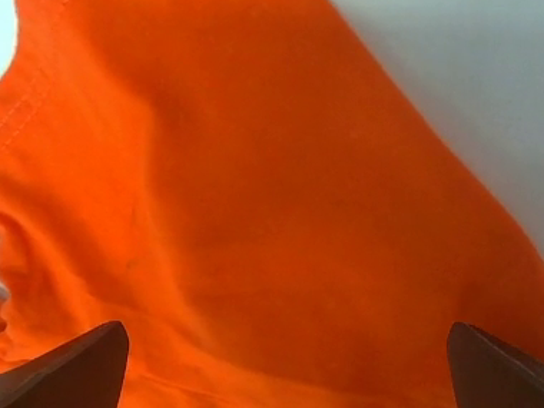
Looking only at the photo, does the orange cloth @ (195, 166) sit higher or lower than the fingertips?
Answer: higher
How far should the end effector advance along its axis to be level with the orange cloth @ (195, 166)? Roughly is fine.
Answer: about 5 cm
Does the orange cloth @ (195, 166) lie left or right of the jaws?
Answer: left
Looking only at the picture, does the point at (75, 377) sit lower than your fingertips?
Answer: yes
